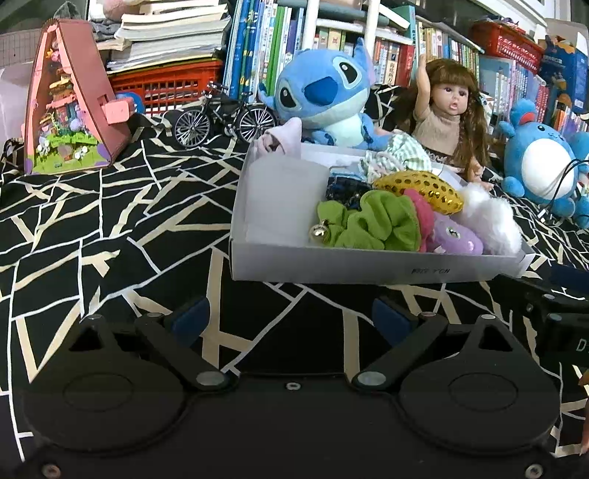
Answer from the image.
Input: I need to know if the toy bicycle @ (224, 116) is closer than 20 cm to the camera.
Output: No.
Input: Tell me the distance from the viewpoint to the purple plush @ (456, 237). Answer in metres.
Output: It's 0.205 m away.
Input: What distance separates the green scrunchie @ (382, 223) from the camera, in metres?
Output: Depth: 0.180 m.
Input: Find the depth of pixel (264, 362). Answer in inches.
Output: It's about 5.5 in away.
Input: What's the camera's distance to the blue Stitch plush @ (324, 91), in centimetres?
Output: Approximately 33.7 cm.
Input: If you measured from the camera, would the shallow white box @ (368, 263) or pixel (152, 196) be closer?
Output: The shallow white box @ (368, 263) is nearer the lens.
